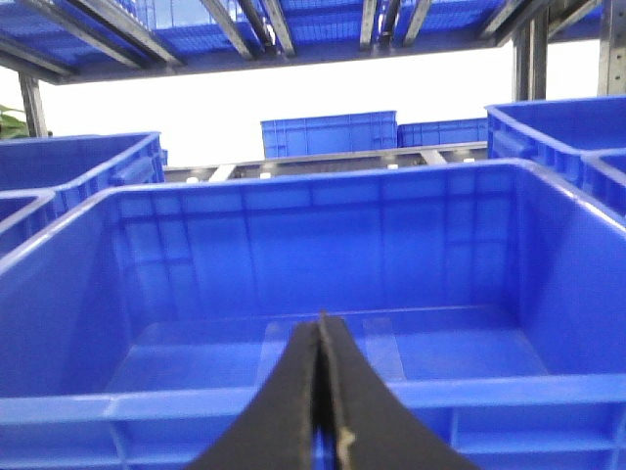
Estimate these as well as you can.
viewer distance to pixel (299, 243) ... 501 millimeters
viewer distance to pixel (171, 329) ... 530 millimeters
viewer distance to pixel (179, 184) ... 489 millimeters
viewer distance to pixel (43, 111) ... 2087 millimeters
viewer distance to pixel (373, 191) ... 479 millimeters
